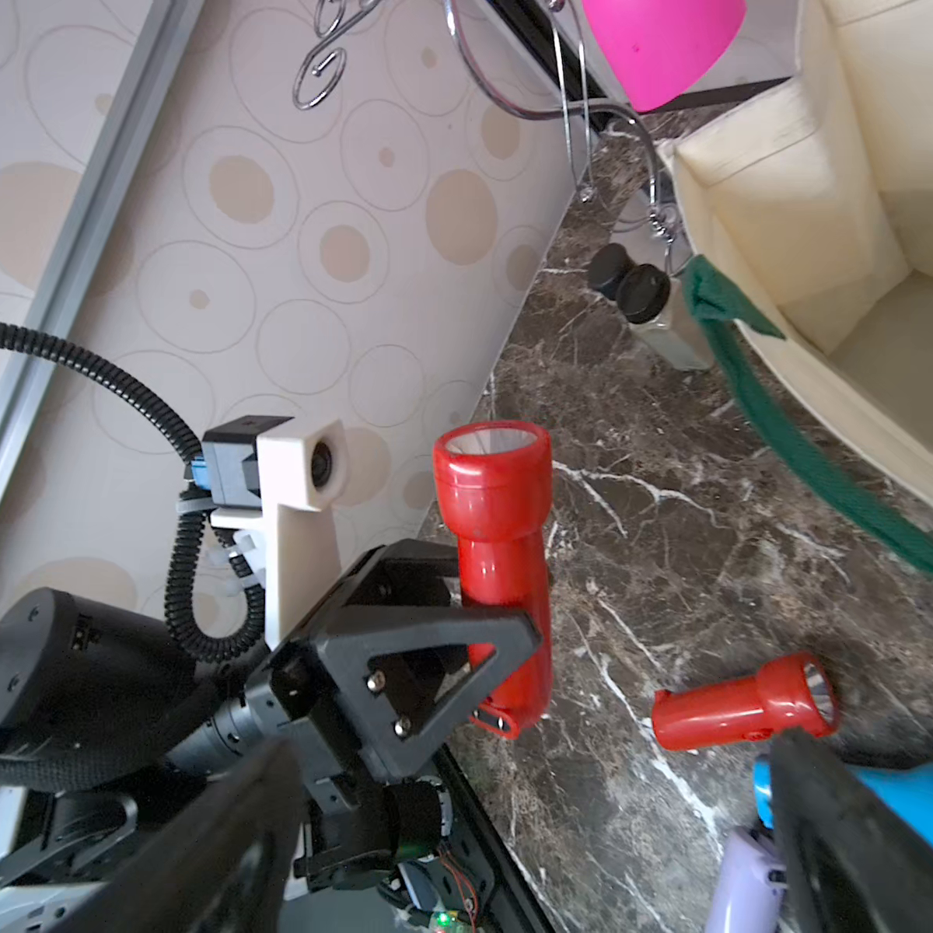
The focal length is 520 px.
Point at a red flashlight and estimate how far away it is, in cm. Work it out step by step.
Pixel: (742, 711)
Edges: (652, 711), (832, 692)
Size in the image = sqrt((832 - 652)^2 + (711 - 692)^2) = 181 px
Real size: about 12.1 cm
Depth = focal length * real size / size in the image = 520 * 12.1 / 181 = 34.8 cm
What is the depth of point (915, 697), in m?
0.31
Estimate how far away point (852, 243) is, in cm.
29.2
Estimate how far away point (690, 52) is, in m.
0.30
